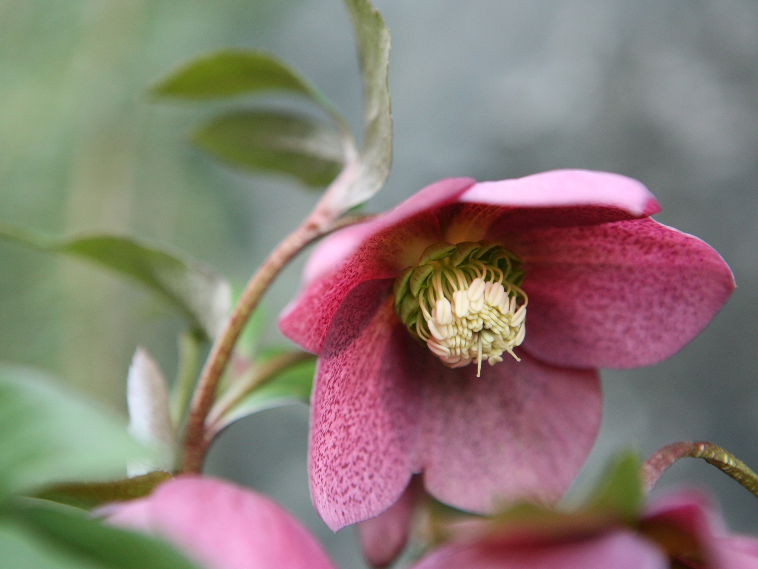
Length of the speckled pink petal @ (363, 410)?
3.3 cm

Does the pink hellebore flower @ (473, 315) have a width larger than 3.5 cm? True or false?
true

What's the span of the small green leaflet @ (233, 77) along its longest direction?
2.6 cm

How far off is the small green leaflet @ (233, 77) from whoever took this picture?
16.9 cm

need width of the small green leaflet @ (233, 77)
0.8 cm

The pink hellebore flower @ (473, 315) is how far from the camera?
14.0 cm

